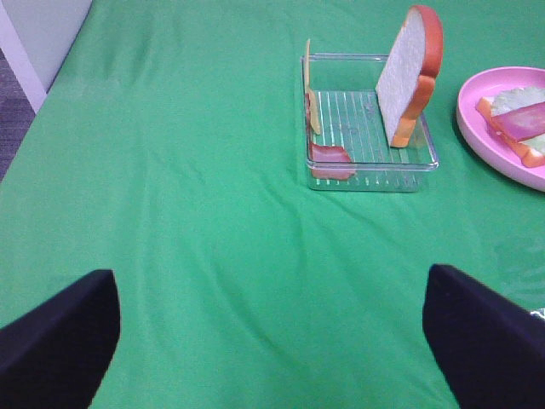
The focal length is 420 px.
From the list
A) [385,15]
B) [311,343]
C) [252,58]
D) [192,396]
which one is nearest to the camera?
[192,396]

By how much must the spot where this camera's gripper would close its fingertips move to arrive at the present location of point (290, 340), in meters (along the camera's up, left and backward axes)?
(-0.099, -0.017, -0.236)

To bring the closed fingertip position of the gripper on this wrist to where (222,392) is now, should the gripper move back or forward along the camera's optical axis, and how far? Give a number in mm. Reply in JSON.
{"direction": "forward", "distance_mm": 210}

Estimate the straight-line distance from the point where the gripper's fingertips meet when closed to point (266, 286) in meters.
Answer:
0.274

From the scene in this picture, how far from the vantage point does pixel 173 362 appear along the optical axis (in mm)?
344

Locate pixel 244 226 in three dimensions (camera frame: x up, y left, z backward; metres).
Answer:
(-0.041, 0.027, -0.429)

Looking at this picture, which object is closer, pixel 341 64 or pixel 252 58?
pixel 341 64

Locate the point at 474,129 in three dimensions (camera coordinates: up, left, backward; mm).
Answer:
(69, -249, -517)

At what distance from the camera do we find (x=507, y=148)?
49.8cm

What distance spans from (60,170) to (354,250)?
1.086 feet

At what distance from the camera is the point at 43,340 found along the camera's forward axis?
8.3cm

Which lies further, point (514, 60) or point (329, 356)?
point (514, 60)

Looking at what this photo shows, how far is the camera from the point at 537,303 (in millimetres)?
384

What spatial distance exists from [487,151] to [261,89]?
0.944 feet

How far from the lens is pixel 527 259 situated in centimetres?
41.2

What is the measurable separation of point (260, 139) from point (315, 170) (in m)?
0.096

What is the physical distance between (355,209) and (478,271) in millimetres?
129

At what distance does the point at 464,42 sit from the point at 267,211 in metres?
0.443

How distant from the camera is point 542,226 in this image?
438mm

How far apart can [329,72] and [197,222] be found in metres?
0.277

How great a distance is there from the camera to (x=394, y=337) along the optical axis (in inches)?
14.22

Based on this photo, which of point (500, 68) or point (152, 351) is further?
point (500, 68)

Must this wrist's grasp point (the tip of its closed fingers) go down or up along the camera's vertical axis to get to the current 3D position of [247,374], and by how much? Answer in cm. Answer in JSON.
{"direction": "down", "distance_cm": 12.0}

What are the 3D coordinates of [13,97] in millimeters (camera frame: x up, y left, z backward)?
(324, 945, -1557)

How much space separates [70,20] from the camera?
61.9cm

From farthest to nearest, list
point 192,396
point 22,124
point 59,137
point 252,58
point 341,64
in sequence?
point 22,124 → point 252,58 → point 341,64 → point 59,137 → point 192,396

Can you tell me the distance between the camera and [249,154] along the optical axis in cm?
49.3
